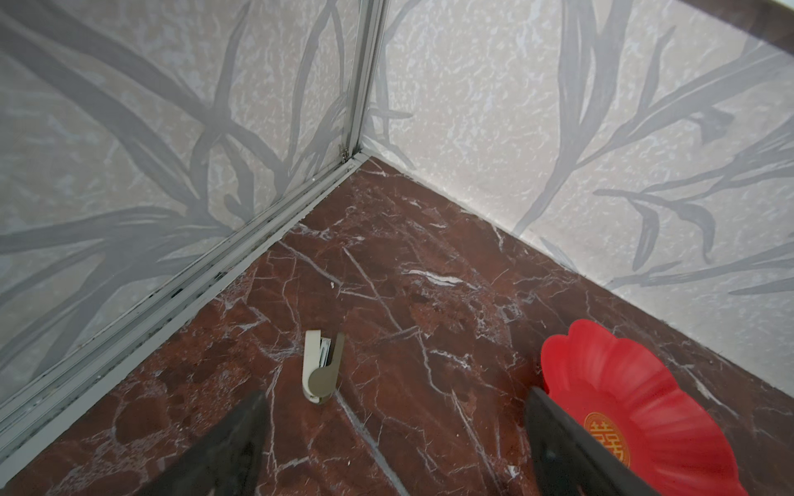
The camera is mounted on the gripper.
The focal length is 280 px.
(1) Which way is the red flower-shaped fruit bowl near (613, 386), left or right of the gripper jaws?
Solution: Right, no doubt.
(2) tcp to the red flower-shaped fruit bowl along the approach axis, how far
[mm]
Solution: That'd be 199 millimeters.
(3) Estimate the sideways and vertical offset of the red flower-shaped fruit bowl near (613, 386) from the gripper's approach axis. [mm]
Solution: You'd move 306 millimeters right and 248 millimeters down.
